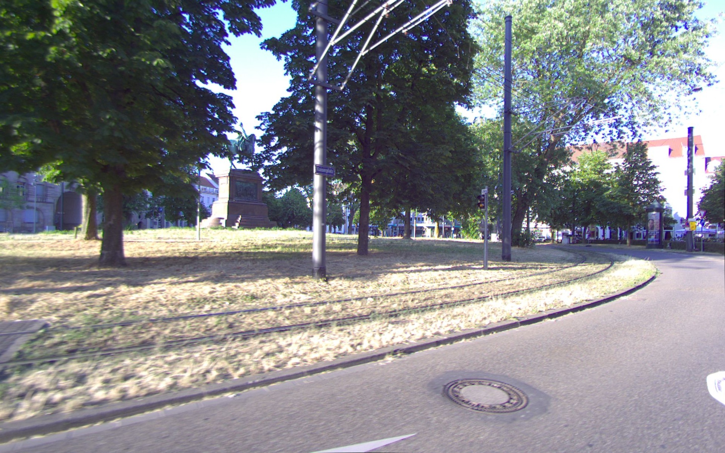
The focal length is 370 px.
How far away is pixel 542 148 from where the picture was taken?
90.6 ft

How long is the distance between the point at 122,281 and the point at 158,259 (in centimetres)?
355

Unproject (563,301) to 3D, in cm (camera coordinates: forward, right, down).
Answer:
(794, 423, 149)

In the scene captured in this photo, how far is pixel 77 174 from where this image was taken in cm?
828

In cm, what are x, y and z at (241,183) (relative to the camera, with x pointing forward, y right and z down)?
(3823, -1278, -455)

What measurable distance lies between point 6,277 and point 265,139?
685 centimetres

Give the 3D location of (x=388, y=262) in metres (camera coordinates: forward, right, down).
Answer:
(12.96, 0.82, 1.13)

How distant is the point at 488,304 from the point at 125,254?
37.9ft

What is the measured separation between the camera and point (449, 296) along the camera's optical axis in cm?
866

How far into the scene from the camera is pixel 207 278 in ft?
29.9

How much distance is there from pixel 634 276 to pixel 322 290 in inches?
422

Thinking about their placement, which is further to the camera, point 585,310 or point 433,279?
point 433,279

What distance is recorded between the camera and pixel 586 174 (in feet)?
172

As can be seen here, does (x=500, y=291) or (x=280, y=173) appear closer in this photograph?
(x=500, y=291)

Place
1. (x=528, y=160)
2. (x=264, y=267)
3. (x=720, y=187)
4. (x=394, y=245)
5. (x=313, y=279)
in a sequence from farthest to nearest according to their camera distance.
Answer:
(x=720, y=187), (x=528, y=160), (x=394, y=245), (x=264, y=267), (x=313, y=279)

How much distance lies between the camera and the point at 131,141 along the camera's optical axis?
10.2 meters

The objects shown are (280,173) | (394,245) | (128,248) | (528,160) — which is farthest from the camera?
(528,160)

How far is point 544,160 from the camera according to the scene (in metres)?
28.5

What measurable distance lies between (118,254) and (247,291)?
4.75 m

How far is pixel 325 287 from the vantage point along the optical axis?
9293 mm

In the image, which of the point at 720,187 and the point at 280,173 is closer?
the point at 280,173

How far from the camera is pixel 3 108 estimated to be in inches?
329

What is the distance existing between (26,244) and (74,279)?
8973mm
